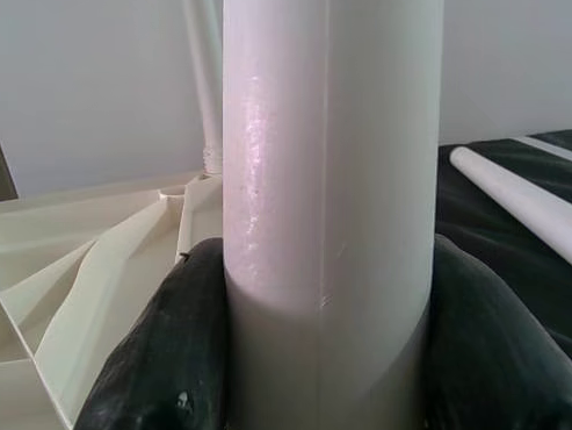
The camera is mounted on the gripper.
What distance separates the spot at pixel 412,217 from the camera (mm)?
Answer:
Around 67 millimetres
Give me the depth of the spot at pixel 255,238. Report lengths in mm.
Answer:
Around 68 millimetres
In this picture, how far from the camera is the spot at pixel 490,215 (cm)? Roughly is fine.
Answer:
Around 40 centimetres
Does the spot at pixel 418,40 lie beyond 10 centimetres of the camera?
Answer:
No
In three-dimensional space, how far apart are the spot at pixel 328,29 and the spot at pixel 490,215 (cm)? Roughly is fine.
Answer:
Around 38 centimetres
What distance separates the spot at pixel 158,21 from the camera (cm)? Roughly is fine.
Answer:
Around 56 centimetres
